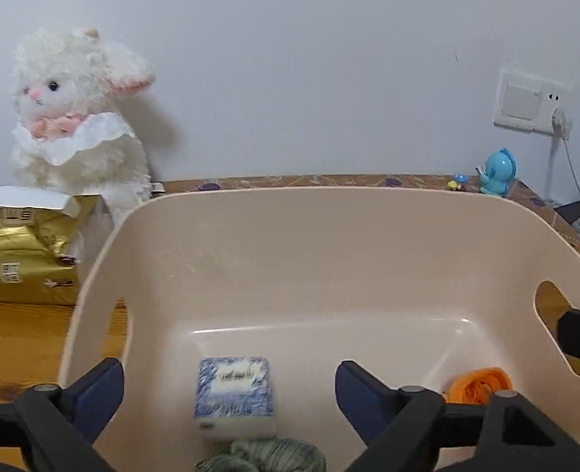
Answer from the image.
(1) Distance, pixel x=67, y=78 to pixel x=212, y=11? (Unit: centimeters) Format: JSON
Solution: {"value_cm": 19.0}
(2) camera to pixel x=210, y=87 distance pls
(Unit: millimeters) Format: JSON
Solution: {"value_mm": 499}
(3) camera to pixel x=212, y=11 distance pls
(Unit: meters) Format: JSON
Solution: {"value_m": 0.447}
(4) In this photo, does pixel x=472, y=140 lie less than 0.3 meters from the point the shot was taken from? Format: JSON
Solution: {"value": false}
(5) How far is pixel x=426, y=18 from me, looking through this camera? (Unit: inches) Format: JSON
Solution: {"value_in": 19.6}
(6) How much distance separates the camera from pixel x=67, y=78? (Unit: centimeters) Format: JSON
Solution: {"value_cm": 35.6}
